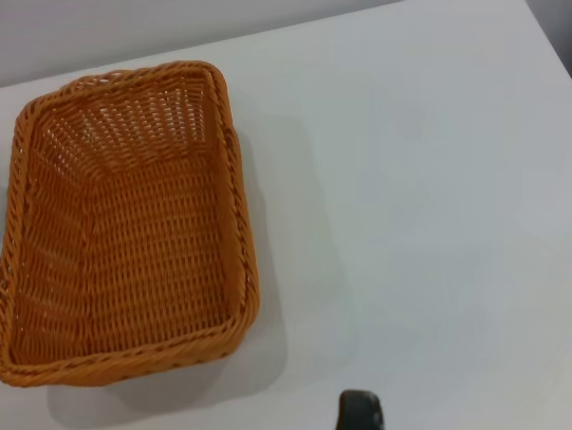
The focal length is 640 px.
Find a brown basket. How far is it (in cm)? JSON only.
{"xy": [126, 274], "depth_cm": 57.6}
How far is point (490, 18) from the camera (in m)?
0.690
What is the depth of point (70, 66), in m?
0.759
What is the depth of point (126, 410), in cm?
51.1
